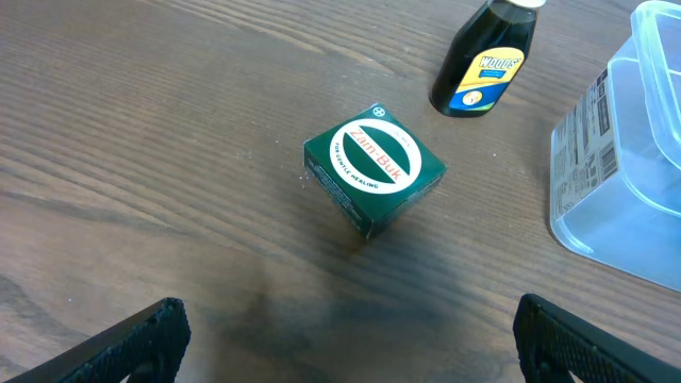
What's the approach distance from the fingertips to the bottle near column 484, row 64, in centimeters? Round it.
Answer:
approximately 17 centimeters
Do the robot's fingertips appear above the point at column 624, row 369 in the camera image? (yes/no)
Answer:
yes
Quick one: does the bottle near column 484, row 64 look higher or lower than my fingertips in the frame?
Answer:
higher
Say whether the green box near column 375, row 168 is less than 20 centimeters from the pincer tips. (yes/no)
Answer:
yes
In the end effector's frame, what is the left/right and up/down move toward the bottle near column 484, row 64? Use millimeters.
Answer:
94 millimeters to the right and 48 millimeters up
